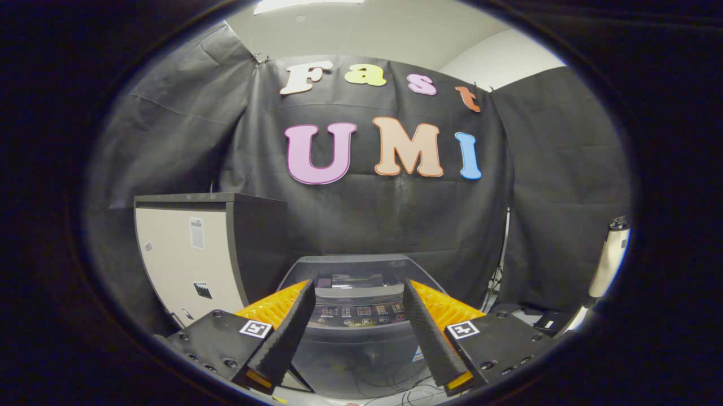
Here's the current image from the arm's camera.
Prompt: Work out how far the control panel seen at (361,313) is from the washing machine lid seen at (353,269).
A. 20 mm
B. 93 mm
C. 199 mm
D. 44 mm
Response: C

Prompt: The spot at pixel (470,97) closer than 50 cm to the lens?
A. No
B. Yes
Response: A

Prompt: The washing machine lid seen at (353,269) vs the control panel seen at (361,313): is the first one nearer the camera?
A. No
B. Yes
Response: A

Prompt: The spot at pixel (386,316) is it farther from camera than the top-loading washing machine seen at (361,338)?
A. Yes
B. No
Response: A

